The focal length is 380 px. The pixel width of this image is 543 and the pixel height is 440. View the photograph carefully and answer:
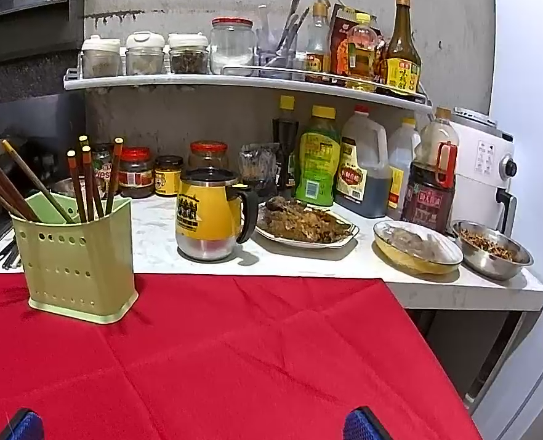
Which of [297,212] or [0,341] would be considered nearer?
[0,341]

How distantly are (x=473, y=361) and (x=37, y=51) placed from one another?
1325mm

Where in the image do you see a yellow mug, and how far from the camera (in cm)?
(212, 216), 55.0 cm

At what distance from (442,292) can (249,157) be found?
500mm

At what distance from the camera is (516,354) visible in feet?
2.559

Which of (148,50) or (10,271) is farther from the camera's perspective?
(148,50)

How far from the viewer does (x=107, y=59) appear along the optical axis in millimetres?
706

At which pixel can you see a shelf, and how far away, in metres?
(249, 81), 0.736 metres

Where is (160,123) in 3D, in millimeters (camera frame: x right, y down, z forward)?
(-252, -240, 865)

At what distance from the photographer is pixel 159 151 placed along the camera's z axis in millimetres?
889

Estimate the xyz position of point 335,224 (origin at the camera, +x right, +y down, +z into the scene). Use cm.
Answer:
(12.6, 0.6, 74.4)

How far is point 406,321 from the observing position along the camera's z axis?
0.488 meters

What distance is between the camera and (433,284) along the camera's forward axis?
0.625 meters

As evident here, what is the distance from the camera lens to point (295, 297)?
513mm

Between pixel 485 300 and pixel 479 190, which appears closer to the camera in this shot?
pixel 485 300

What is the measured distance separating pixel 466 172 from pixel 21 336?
0.886 meters

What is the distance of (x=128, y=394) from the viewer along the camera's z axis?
31.0 cm

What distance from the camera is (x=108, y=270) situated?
391 millimetres

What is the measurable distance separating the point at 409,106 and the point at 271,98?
0.323 metres
